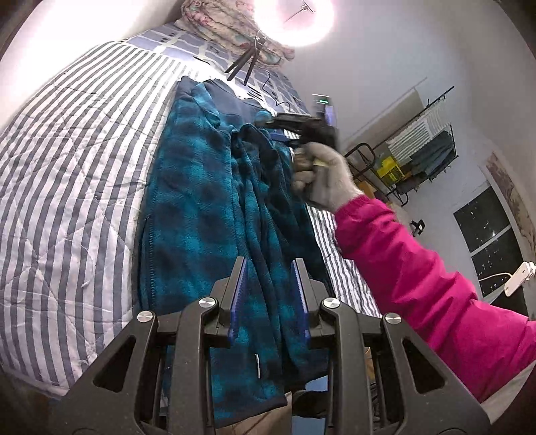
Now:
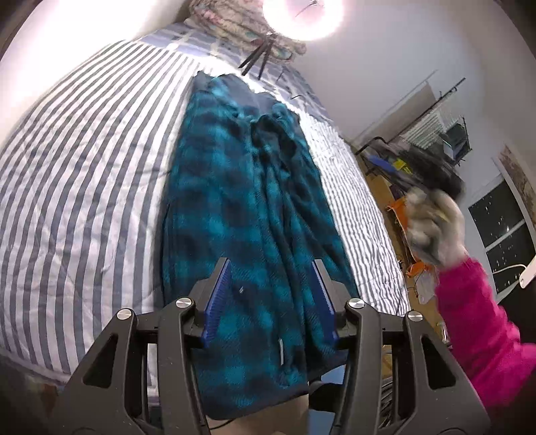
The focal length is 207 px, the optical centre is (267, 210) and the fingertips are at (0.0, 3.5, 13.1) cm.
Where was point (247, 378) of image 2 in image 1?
[224, 391]
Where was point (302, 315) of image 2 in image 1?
[278, 331]
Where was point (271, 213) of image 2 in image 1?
[248, 228]
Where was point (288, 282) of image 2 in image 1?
[264, 298]
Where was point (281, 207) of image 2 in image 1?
[258, 222]
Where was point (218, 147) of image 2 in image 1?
[197, 158]
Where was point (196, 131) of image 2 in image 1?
[176, 142]
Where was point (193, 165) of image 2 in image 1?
[171, 177]
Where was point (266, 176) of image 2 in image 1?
[245, 189]
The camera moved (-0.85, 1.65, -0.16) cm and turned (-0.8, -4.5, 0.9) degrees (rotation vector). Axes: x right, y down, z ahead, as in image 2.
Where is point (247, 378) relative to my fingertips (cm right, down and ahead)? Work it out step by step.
In image 1: (224, 391)
Lens distortion: too large to triangulate
Estimated depth ≈ 14.4 cm
Right of the camera ≈ -1.9 cm
Down from the camera ≈ 15.5 cm
Offset = (right, down, depth) − fingertips = (-1.9, 15.5, 14.4) − (0.0, 3.5, 13.1) = (-1.9, 12.0, 1.3) cm
Would the fingertips close on that exact spot? no
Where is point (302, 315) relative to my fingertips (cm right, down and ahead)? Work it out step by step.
In image 1: (278, 331)
Lens distortion: too large to triangulate
Estimated depth ≈ 22.5 cm
Right of the camera ≈ 4.2 cm
Down from the camera ≈ 12.7 cm
Offset = (right, down, depth) − fingertips = (4.2, 12.7, 22.5) − (0.0, 3.5, 13.1) = (4.2, 9.2, 9.4) cm
Would the fingertips close on that exact spot? no
